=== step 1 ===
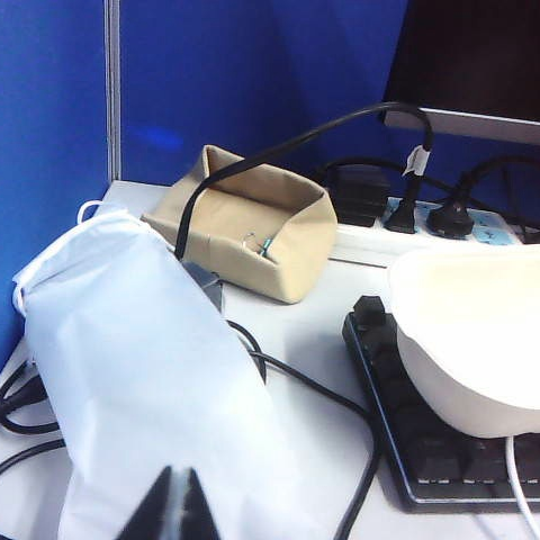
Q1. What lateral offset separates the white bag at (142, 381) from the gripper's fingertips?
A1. 3cm to the left

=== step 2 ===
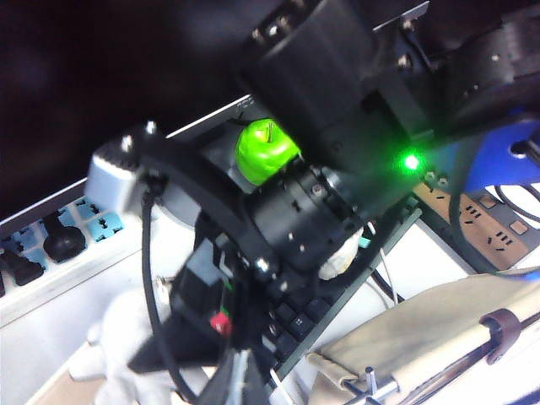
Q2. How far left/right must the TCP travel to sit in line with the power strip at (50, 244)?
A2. 22cm to the left

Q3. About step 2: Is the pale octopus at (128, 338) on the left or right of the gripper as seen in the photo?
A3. Left

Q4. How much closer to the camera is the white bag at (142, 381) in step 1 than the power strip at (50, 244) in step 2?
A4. 16cm

